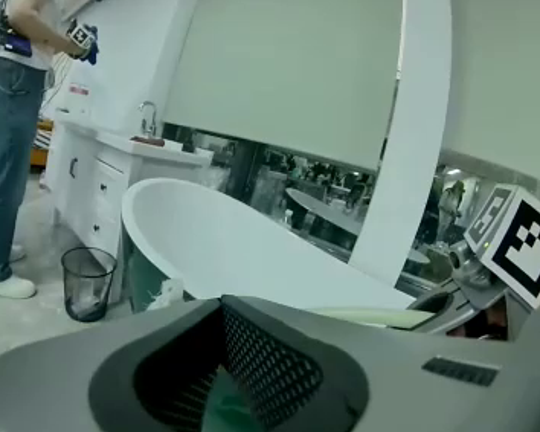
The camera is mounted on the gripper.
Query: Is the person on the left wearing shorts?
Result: No, they're wearing long pants.
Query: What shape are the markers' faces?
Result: The marker faces are square.
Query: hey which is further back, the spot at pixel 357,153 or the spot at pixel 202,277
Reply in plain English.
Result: The spot at pixel 357,153 is farther.
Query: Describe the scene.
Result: A bathroom-like space has a freestanding bathtub in the middle, with a white vanity and a black bin to its left. A person in blue pants stands at the left edge, and windows with partly lowered pale shades are behind the tub. Part of a gripper with black-and-white markers is in the foreground and at the right.
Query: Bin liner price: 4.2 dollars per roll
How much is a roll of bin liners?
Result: A roll of bin liners costs 4.2 dollars.
